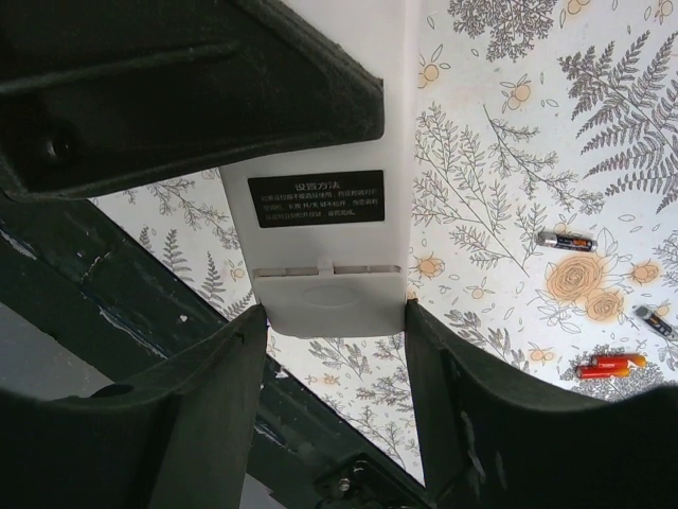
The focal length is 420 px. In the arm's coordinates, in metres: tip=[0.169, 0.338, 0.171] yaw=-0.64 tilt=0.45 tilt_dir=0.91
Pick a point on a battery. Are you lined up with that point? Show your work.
Battery: at (547, 239)
Spot straight below the gripper: (335, 312)
Error right in the image ~ 0.154 m
Error up in the image ~ -0.033 m (measured in the arm's xy plane; from this camera angle, the point appears above the landing spot)
Image right, in the arm's axes = (cos(yaw), sin(yaw)) = (cos(-0.64), sin(-0.64)) = (0.802, -0.597)
Image up, in the arm's axes = (-sin(yaw), cos(yaw)) = (0.597, 0.802)
Move = error right * image right + error up * image up = 0.154 * (0.802, -0.597) + (-0.033) * (0.597, 0.802) = (0.104, -0.118) m
New position = tip + move = (0.169, 0.338) + (0.104, -0.118) = (0.273, 0.220) m
Distance to move = sqrt(0.104**2 + (-0.118)**2) = 0.157 m
Lined up (within 0.02 m)? 0.157 >= 0.02, so no
